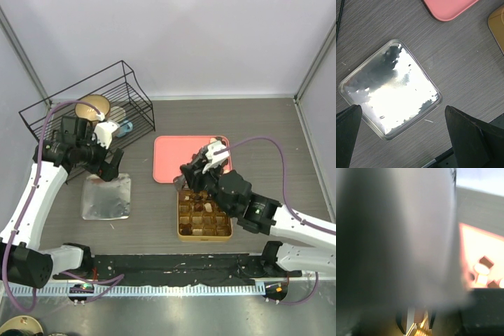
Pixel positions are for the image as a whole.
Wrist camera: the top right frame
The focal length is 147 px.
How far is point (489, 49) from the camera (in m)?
0.332
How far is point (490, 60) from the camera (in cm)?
33.7
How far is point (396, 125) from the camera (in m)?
0.365
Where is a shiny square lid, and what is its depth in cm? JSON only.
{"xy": [389, 89], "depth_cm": 34.4}
